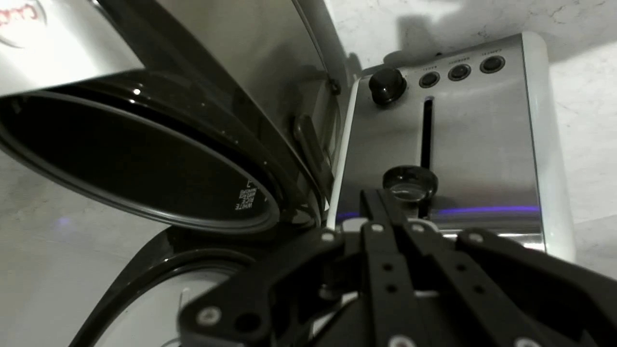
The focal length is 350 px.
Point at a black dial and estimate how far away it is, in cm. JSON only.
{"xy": [386, 83], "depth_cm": 28.3}
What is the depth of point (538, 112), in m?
0.220
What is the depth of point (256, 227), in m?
0.317
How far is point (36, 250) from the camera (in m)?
0.670
